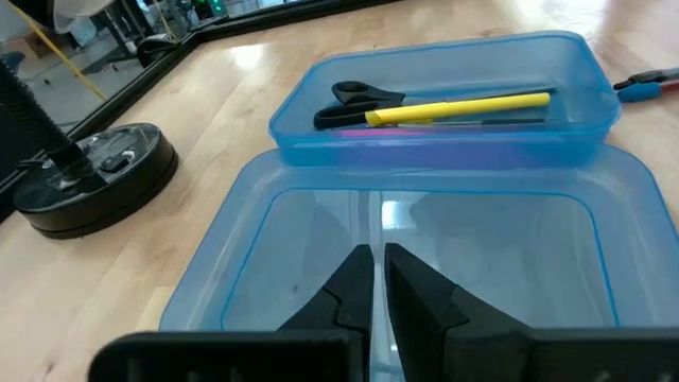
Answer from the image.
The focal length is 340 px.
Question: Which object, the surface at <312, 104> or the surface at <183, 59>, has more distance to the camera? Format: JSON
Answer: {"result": "surface at <183, 59>"}

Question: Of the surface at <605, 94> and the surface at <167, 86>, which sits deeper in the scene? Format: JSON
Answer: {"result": "surface at <167, 86>"}

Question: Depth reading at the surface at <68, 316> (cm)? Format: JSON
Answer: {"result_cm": 22.0}

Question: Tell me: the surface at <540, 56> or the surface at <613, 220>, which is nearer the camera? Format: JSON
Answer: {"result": "surface at <613, 220>"}

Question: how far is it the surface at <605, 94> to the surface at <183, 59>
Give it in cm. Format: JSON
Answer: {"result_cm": 63.0}

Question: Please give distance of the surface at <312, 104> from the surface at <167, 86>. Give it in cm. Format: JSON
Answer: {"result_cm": 31.8}

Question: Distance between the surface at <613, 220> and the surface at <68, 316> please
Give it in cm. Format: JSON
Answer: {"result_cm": 32.9}

